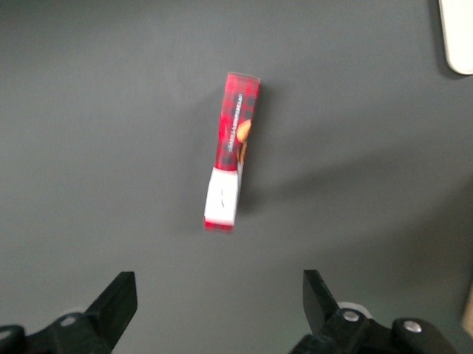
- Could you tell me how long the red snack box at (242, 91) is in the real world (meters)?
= 0.211
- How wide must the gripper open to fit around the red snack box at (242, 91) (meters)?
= 0.037
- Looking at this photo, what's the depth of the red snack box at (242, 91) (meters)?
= 0.350
